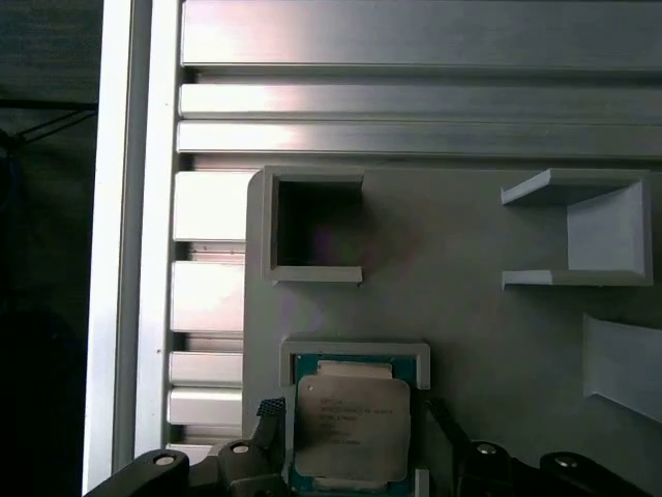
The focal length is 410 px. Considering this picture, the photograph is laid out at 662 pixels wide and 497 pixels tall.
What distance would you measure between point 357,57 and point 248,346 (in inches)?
5.33

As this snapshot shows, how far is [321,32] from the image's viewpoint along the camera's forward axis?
0.185 meters

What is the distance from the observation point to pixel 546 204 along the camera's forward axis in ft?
0.543

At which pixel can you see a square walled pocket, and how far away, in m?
[314,224], 0.174 m

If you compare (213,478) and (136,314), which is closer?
(213,478)

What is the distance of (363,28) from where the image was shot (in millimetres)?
184

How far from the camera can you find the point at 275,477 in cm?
9.0

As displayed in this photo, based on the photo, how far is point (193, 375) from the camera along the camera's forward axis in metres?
0.180

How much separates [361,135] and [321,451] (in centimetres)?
13.1

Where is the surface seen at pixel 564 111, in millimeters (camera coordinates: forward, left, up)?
(180, -104, 63)

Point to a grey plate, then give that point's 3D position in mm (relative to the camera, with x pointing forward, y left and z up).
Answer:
(486,311), at (170, -65, -24)

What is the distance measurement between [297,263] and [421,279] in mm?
52

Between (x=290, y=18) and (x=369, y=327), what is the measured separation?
0.468 feet

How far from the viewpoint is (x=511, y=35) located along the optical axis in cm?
18.2

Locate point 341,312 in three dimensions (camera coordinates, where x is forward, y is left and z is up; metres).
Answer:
(0.172, -0.005, -0.025)

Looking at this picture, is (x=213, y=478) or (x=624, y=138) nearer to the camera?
(x=213, y=478)

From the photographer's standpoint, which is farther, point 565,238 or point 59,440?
point 59,440

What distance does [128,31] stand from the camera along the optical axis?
18.6cm

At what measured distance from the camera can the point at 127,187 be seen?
18.4 centimetres
